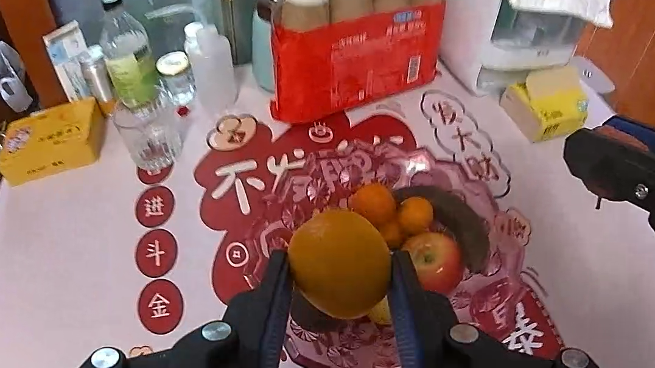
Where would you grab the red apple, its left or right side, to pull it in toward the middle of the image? left
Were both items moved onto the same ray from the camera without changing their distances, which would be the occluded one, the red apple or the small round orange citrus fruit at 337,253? the red apple
